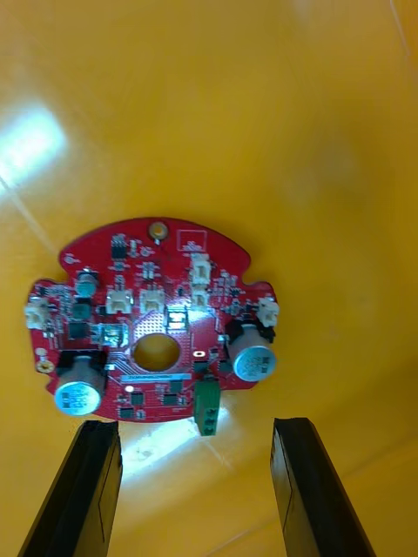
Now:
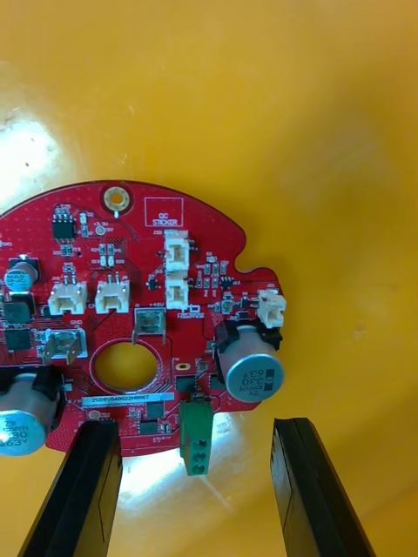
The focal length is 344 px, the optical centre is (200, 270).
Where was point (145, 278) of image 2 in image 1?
[175, 287]
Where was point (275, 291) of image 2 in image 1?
[271, 299]
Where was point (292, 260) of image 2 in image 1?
[283, 278]
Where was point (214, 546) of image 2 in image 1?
[214, 497]
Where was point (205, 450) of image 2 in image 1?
[215, 417]
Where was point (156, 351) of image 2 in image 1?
[179, 341]
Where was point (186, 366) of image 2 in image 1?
[202, 354]
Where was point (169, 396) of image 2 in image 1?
[187, 376]
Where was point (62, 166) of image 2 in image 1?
[119, 204]
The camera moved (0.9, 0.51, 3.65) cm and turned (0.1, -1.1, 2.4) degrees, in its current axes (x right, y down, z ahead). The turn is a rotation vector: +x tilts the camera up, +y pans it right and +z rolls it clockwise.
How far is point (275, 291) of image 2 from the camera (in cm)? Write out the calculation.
Same point in image 1: (271, 299)
Lens distortion: small
With the camera's turn undone = (271, 299) rotated by (-0.1, 1.1, -2.4) degrees = (279, 297)
Parallax in y = 297 - 291 = 6 px, too small to triangulate
Depth by eye ≈ 9.8 cm
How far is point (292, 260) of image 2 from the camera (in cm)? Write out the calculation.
Same point in image 1: (283, 278)
Lens distortion: small
With the camera's turn undone = (283, 278) rotated by (-0.1, 1.1, -2.4) degrees = (290, 275)
Parallax in y = 275 - 260 = 15 px
Pixels from centre = 275 - 270 = 5 px
Depth = (focal length · move down - pixels from centre · move ahead) / parallax = (344 · 0.51 - 5 · 3.65) / 15 = (175.44 - 18.25) / 15 = 157.19 / 15 = 10.5 cm
